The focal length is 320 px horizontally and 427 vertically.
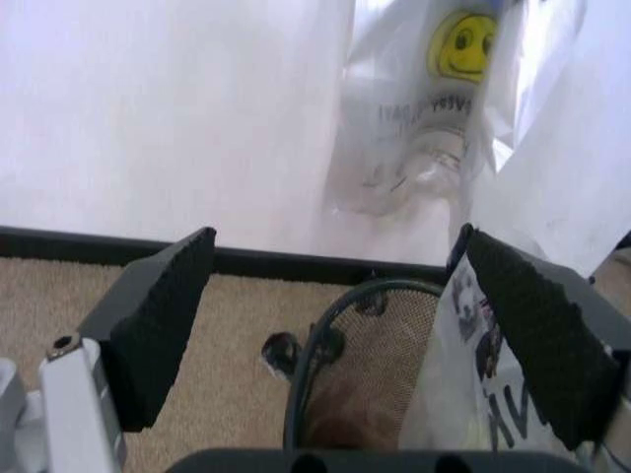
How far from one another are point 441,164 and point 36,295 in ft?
2.150

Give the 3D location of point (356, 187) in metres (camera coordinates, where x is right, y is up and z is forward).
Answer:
(0.054, 0.047, 0.414)

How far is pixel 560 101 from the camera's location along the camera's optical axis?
46.1cm

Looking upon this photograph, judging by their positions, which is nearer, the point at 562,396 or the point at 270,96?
the point at 562,396

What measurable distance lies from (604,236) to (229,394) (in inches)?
29.34

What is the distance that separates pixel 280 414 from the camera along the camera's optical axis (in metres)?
0.474

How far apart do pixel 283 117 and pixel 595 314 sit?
1.332ft

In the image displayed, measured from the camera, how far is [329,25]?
38.2 cm

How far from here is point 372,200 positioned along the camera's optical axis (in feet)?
1.431

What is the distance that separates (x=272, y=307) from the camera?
57.4cm

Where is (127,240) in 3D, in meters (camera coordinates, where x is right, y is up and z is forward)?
(-0.321, -0.006, 0.543)

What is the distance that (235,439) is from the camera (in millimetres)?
440

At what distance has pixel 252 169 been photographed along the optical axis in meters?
0.484

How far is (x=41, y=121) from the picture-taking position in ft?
1.384

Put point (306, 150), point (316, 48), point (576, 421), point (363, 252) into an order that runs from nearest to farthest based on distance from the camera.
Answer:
point (576, 421) → point (316, 48) → point (306, 150) → point (363, 252)

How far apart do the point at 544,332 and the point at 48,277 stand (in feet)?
2.205

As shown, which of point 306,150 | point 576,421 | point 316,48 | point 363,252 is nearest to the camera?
point 576,421

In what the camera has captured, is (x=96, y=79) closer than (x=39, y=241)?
Yes

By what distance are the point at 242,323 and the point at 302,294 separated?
0.120 m

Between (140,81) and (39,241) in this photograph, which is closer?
(140,81)

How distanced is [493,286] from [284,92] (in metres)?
0.365

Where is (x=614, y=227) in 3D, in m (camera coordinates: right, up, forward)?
(0.586, 0.013, 0.622)

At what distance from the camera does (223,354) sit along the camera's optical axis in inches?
19.96
